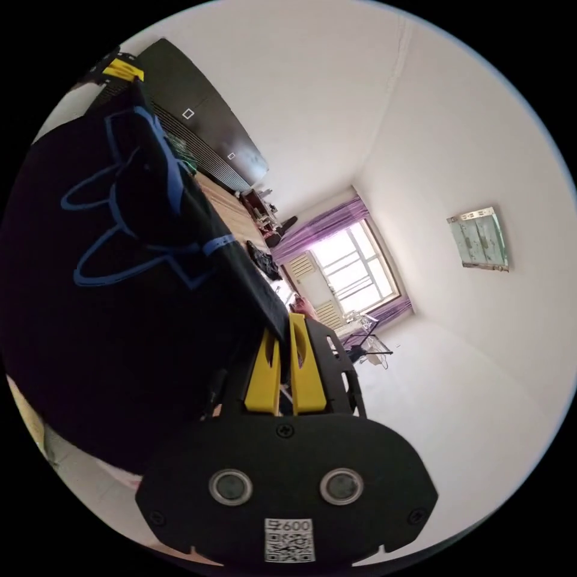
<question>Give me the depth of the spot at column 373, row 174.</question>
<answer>316.2 cm</answer>
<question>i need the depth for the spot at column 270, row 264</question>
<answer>191.8 cm</answer>
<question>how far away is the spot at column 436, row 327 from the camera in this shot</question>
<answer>356.1 cm</answer>
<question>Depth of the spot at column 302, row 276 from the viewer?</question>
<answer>533.8 cm</answer>
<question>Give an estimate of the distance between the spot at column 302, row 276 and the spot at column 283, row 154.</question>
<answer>362.3 cm</answer>
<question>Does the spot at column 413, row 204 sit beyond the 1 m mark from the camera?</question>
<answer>yes</answer>
